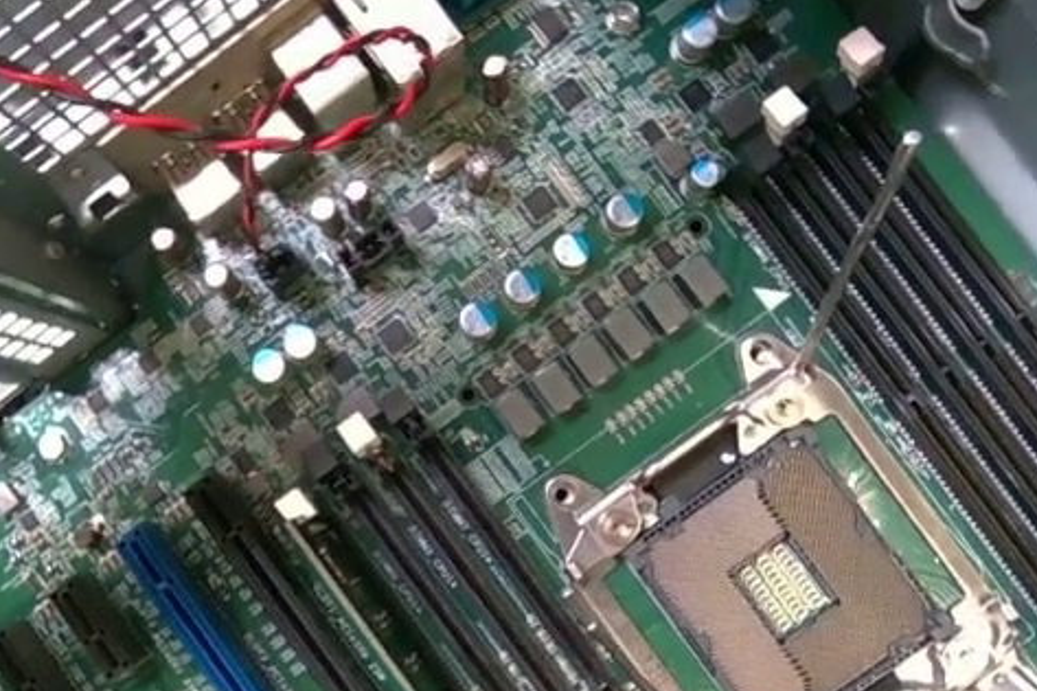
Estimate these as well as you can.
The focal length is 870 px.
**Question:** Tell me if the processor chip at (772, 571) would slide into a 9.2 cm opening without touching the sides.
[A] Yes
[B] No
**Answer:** A

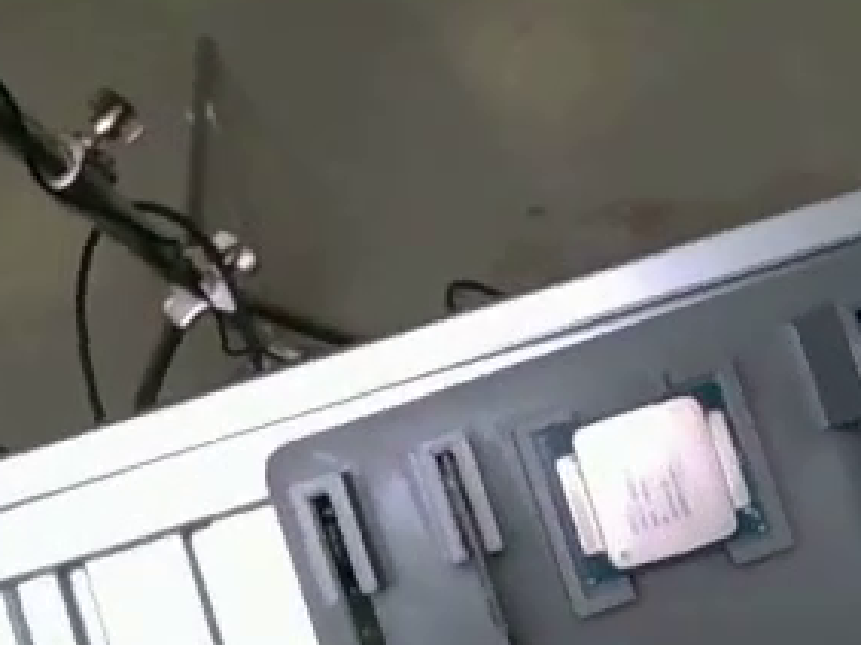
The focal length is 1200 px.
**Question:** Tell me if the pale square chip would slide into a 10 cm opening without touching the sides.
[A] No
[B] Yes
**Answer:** B

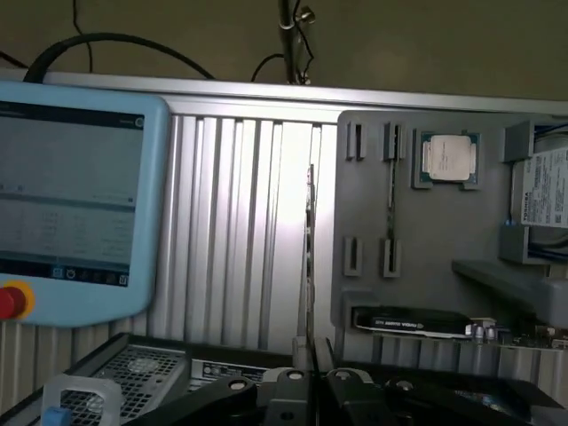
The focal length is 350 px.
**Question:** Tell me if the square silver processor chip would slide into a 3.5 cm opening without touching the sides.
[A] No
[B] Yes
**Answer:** A

